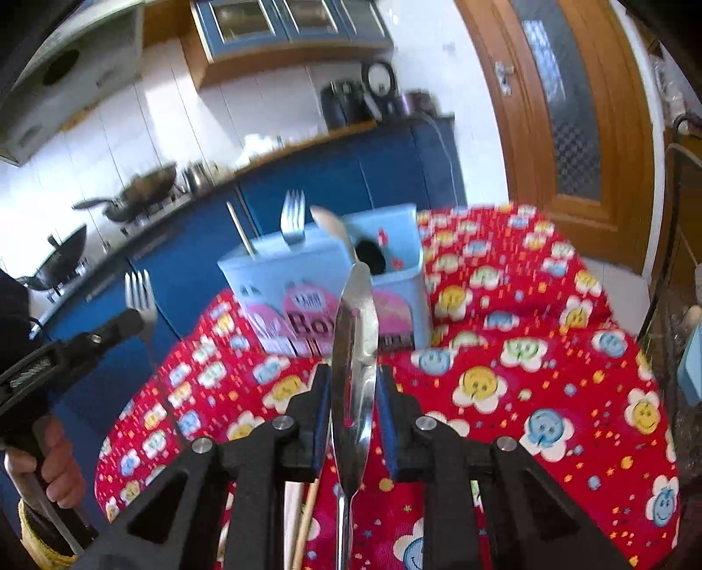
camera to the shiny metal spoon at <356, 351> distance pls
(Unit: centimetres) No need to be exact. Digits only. 12
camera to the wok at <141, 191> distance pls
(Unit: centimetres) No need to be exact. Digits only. 60
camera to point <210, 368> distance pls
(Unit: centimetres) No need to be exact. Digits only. 29
